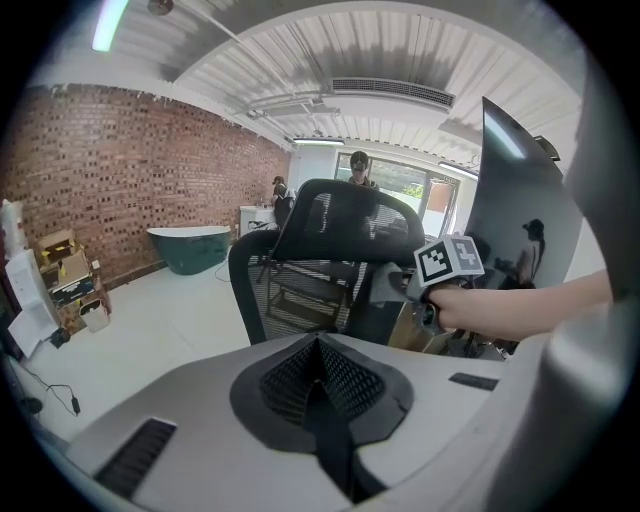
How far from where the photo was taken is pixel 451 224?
3.14 metres

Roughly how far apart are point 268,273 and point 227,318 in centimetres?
134.4

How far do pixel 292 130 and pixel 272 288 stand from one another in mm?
4185

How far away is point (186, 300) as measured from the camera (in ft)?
4.14

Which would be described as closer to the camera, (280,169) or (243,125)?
(243,125)

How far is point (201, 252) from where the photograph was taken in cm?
172.8

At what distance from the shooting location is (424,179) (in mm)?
3189

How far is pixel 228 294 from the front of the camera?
1.54m

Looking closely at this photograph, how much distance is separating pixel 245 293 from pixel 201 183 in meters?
2.69

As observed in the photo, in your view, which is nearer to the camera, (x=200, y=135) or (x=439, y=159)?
(x=200, y=135)

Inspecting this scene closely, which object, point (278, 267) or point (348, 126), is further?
point (348, 126)

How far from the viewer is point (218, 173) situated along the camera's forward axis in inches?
83.80

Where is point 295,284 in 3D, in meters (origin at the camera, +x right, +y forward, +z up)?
(-0.056, 0.318, -0.063)

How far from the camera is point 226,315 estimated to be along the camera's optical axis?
49.73 inches

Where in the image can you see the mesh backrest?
(301,291)

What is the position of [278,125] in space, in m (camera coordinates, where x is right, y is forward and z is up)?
(-0.904, 2.534, 2.738)

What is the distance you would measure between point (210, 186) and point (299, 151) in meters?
2.73

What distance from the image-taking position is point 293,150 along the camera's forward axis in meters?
3.74
